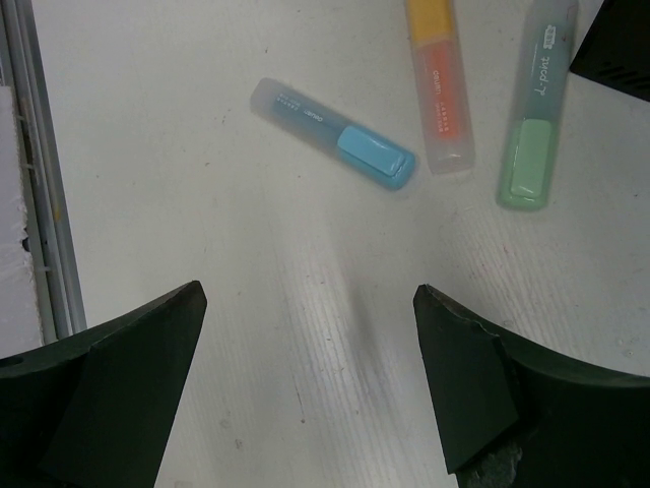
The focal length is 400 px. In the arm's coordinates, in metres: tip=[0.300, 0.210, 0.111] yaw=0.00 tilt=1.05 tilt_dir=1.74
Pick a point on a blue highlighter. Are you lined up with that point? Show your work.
Blue highlighter: at (335, 147)
Spot straight below the gripper: (360, 299)
Error right in the image ≈ -0.012 m
Error up in the image ≈ 0.091 m
Image right, in the arm's axes = (cos(yaw), sin(yaw)) = (cos(0.00), sin(0.00)) = (1.000, 0.000)
Image up, in the arm's axes = (-sin(yaw), cos(yaw)) = (0.000, 1.000)
Move = error right · image right + error up · image up = -0.012 · (1.000, 0.000) + 0.091 · (0.000, 1.000) = (-0.012, 0.091) m
New position = tip + move = (0.300, 0.210) + (-0.012, 0.091) = (0.288, 0.301) m
Distance to move = √((-0.012)² + 0.091²) = 0.092 m
Lined up (within 0.02 m)? 0.092 ≥ 0.02, so no
